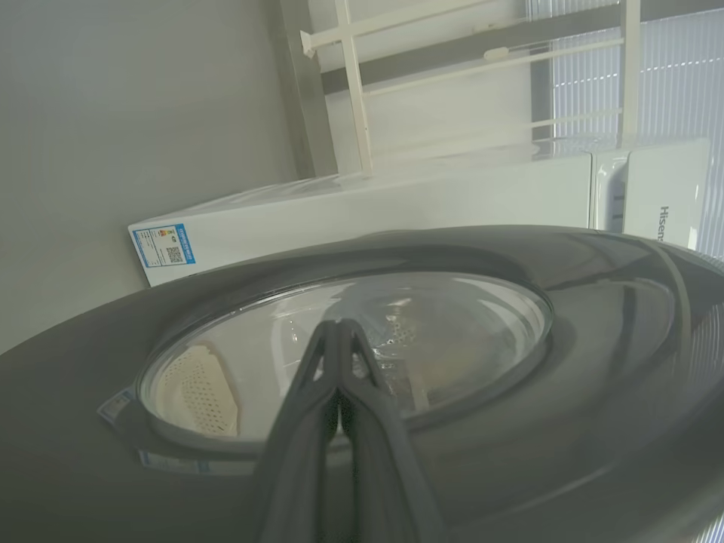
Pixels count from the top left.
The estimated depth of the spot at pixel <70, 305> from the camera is 51.7 cm.
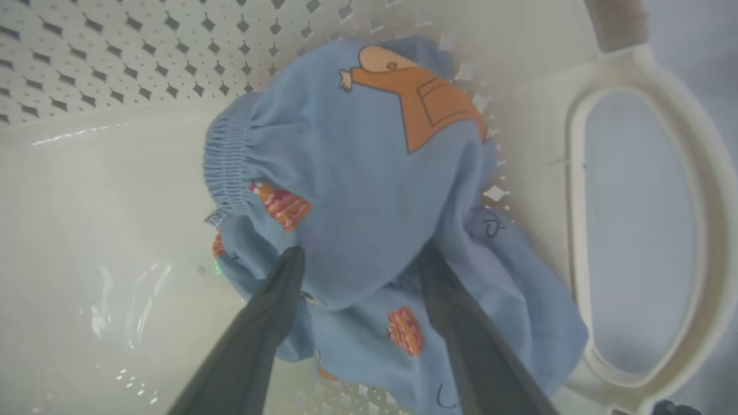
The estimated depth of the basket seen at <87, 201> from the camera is 14.5 cm.
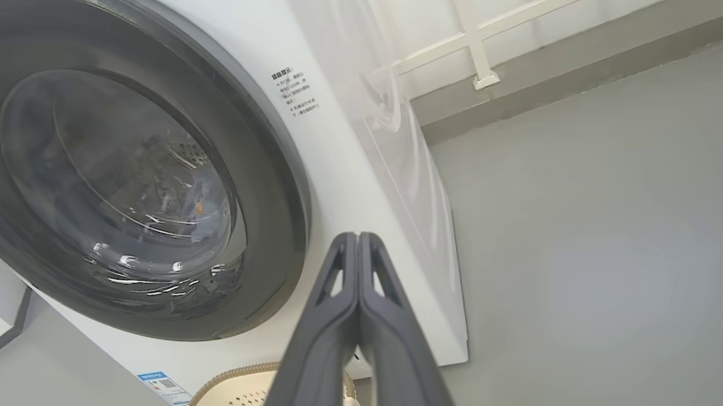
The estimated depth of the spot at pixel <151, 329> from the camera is 54.7 cm.
